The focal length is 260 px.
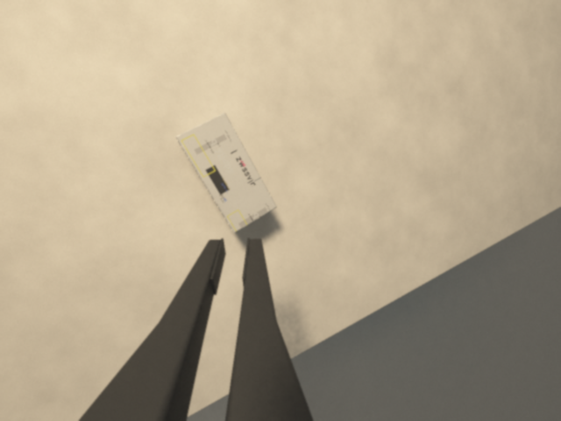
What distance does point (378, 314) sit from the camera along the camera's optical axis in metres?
1.110

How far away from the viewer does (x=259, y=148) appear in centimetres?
25.2

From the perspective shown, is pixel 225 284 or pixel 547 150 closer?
pixel 225 284

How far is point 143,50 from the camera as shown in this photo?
0.709 feet

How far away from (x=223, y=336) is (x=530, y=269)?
5.942 feet

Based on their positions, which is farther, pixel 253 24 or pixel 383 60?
pixel 383 60

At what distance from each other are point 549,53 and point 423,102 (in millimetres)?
232

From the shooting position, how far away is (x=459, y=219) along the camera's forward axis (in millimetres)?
339

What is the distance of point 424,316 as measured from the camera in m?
1.190

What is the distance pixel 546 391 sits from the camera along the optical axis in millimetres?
1528

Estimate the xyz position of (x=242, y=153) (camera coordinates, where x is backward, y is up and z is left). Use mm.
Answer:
(-211, 47, 31)

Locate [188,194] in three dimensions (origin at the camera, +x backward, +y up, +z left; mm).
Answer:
(-237, 15, 85)

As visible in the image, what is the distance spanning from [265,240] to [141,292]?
12.3cm

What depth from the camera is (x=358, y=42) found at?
273 mm

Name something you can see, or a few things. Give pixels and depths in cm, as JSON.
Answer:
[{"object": "box", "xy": [227, 171], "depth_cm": 20.9}]

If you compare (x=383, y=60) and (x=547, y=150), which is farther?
(x=547, y=150)

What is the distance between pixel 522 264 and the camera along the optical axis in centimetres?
135.9

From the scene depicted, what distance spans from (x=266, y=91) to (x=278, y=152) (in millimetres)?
59
